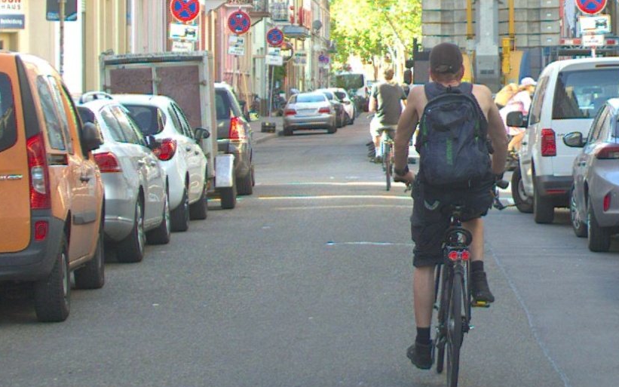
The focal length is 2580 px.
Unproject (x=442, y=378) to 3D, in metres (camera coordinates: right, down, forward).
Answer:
(0.72, 0.99, 13.96)

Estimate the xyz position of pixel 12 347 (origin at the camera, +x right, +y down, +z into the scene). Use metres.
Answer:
(-1.81, 0.93, 15.94)

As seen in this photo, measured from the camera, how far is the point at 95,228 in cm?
1768

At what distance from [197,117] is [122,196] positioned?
8.56 m

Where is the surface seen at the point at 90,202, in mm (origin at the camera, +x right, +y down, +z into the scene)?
(-1465, 58, 17450)

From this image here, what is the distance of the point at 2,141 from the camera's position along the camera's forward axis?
658 inches

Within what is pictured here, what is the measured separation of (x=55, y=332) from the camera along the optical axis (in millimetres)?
16857

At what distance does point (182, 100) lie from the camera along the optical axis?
28.1 m

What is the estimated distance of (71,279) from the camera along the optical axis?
16.8m

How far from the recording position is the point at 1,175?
16.7 m

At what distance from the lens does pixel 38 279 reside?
16.7 m

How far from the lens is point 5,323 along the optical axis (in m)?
17.5

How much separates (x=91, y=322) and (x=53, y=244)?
3.03ft

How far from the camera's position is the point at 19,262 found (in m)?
16.6
